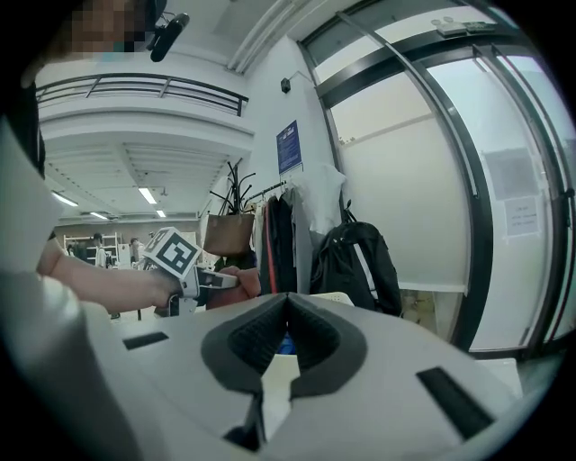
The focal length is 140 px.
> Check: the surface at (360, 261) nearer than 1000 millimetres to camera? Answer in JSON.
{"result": true}
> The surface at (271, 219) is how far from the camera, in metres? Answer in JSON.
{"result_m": 0.798}
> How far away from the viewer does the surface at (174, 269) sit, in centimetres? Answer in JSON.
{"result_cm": 17.0}
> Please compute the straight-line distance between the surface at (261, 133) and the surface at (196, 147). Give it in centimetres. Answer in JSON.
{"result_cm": 87.1}
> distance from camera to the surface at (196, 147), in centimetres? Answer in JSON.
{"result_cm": 142.4}
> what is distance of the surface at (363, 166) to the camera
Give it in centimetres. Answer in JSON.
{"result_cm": 99.0}
